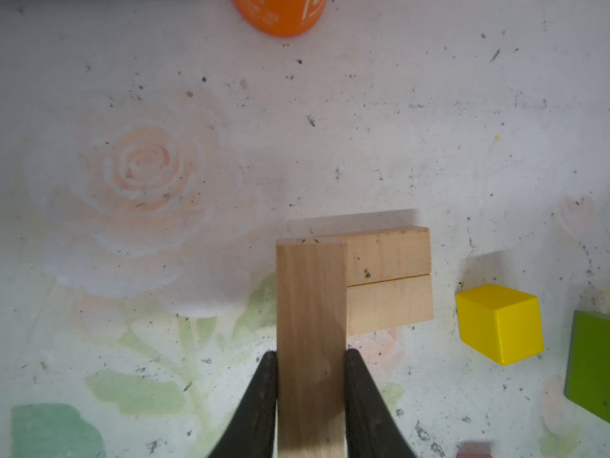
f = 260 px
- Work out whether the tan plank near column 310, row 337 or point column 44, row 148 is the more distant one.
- point column 44, row 148
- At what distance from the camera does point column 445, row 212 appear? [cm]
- 16.1 cm
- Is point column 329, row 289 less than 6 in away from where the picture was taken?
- yes
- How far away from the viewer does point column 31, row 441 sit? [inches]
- 4.9 in
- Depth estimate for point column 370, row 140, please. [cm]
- 14.9 cm
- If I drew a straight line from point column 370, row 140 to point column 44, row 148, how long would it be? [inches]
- 6.3 in
